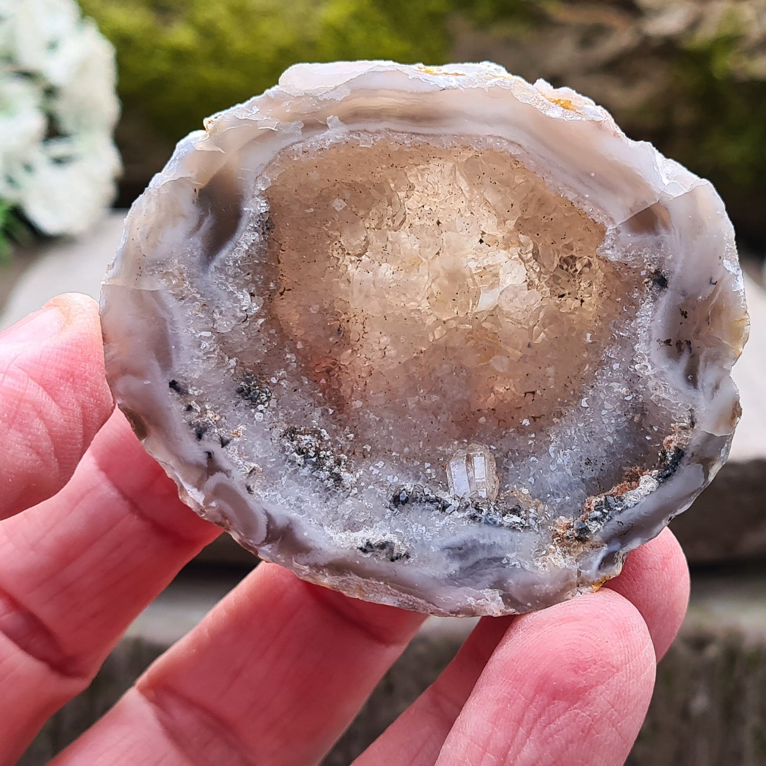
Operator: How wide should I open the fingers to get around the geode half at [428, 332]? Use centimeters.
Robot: 6.8 cm
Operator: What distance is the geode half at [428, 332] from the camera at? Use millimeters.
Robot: 125 mm
